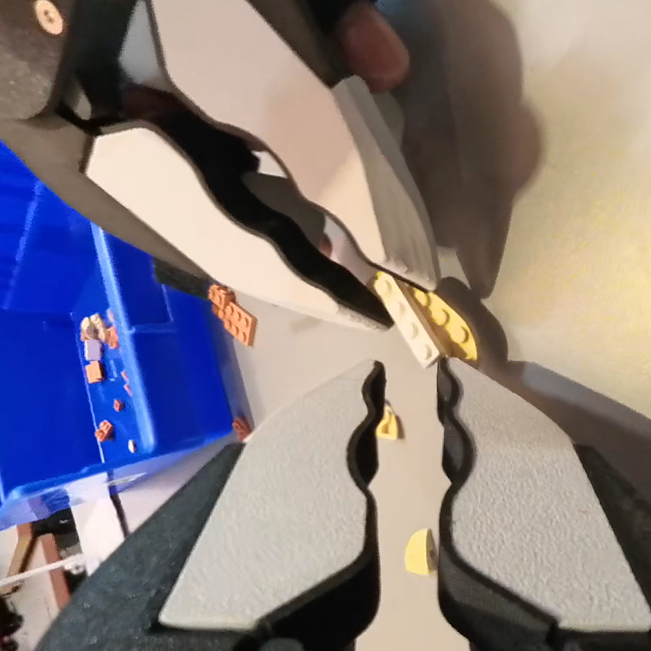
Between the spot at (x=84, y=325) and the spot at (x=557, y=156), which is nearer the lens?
the spot at (x=557, y=156)
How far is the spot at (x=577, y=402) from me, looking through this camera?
4.9 in
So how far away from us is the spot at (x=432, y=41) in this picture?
6.6 in
